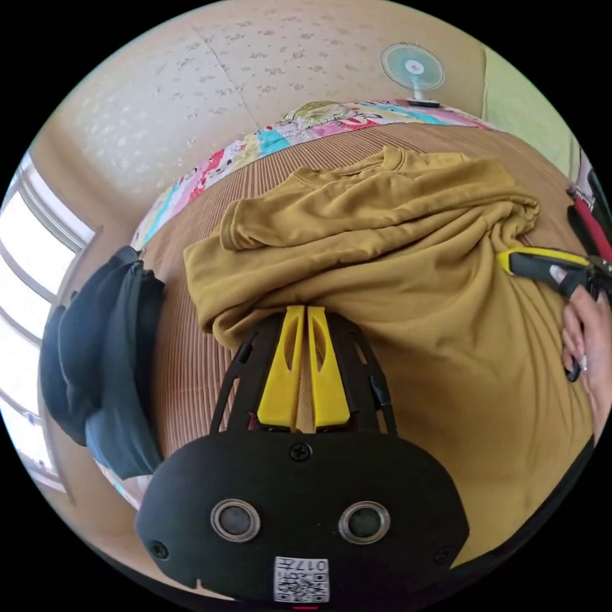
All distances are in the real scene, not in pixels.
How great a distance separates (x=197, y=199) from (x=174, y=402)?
65.7cm

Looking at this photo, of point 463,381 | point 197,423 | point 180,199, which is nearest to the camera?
point 463,381

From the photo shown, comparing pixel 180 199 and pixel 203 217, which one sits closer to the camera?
pixel 203 217

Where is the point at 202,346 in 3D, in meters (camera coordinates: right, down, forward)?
(-0.141, 0.045, 0.214)

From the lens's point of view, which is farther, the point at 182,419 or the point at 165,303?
the point at 165,303

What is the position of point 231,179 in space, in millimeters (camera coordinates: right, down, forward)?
(-258, -444, 472)

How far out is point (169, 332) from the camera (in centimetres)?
25.3

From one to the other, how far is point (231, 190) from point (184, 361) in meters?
0.466

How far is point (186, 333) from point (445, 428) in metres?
0.331

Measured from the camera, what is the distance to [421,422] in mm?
114

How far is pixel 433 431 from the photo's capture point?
10.7cm

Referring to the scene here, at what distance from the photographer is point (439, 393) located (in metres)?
0.118

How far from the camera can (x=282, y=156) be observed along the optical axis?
0.439 metres

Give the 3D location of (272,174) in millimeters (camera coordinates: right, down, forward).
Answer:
(-94, -358, 384)

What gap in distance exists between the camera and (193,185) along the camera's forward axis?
661 millimetres

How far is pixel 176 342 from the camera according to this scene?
23.7cm

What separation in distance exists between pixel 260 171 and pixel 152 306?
0.461 m

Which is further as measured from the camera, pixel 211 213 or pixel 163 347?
pixel 211 213

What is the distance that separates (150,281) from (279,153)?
21.67 inches

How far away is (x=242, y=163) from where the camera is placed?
528 millimetres

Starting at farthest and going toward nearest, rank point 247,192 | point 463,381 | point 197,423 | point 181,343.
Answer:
point 247,192
point 181,343
point 197,423
point 463,381

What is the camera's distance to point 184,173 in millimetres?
1003

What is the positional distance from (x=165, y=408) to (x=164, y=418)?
0.017m
